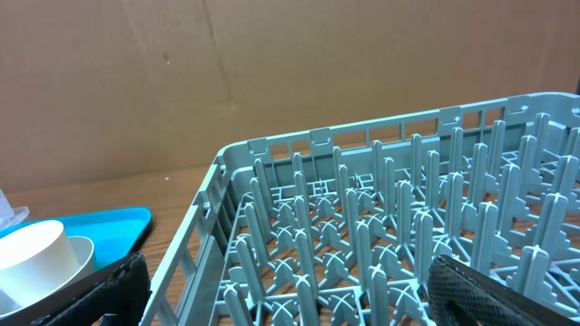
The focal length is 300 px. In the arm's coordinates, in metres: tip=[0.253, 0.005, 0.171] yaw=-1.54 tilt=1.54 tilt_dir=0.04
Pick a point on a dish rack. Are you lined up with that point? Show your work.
Dish rack: at (321, 236)
Going straight down, the gripper lands: below the picture
Error right in the picture ≈ 0.010 m
Error up in the picture ≈ 0.212 m
Picture right, in the arm's axes = (cos(yaw), sin(yaw)) = (cos(-1.54), sin(-1.54)) = (0.031, -1.000)
Picture up, in the arm's axes = (-sin(yaw), cos(yaw)) = (1.000, 0.031)
Move = error right × picture right + error up × picture up = 0.010 × (0.031, -1.000) + 0.212 × (1.000, 0.031) = (0.212, -0.003) m
Target = tip + move = (0.253, 0.005) + (0.212, -0.003) = (0.465, 0.002) m
Length of the move = √(0.212² + (-0.003)²) = 0.212 m
Lined up (within 0.02 m)? 0.212 ≥ 0.02, so no
